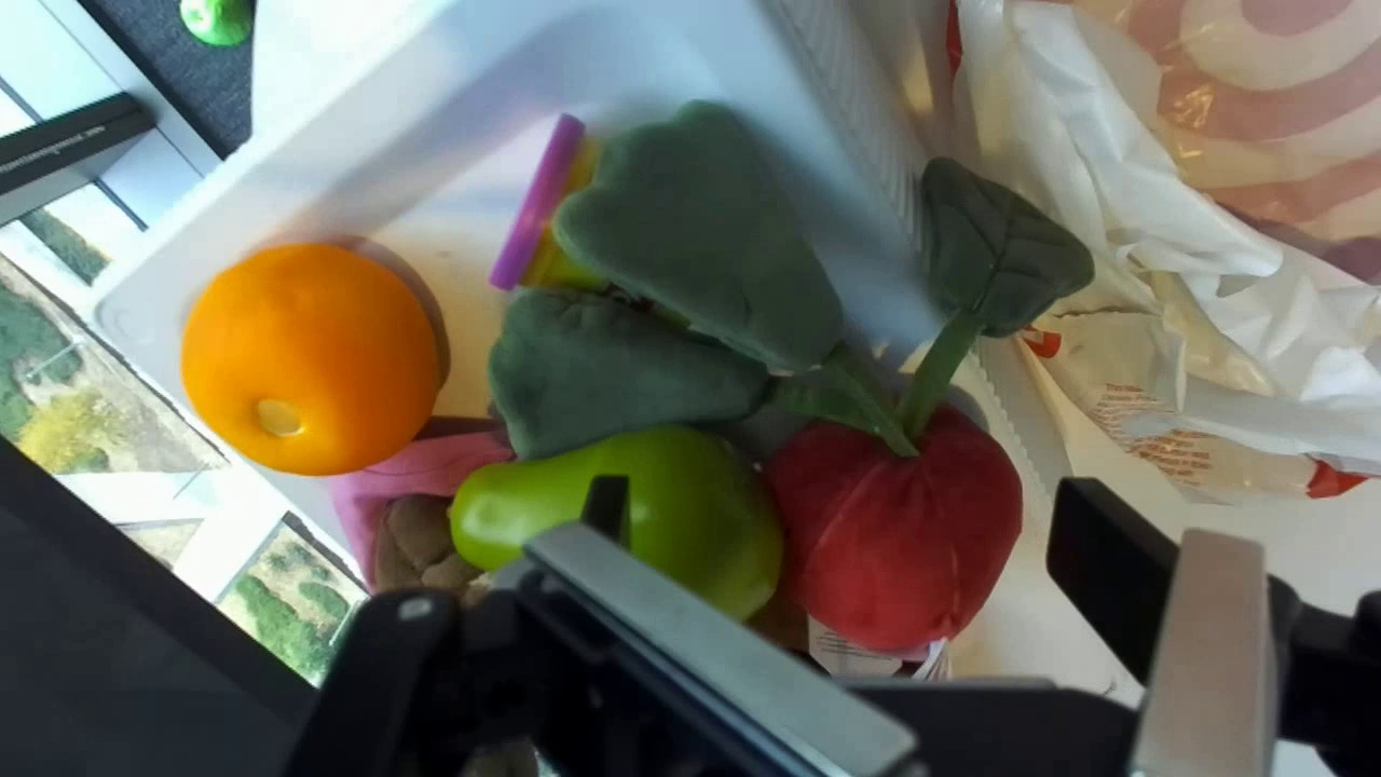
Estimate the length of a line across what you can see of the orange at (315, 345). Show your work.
Real size ≈ 7.3 cm
Endpoints: (315, 243), (315, 476)
Size in pixels = 476 - 243 = 233 px
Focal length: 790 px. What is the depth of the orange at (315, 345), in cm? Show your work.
Depth = focal length × real size / size in pixels = 790 × 7.3 / 233 = 24.8 cm
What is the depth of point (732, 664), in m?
0.086
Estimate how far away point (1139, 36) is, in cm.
32.4
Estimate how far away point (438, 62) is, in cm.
21.8
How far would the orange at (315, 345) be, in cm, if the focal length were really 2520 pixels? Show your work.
Depth = focal length × real size / size in pixels = 2520 × 7.3 / 233 = 79.0 cm
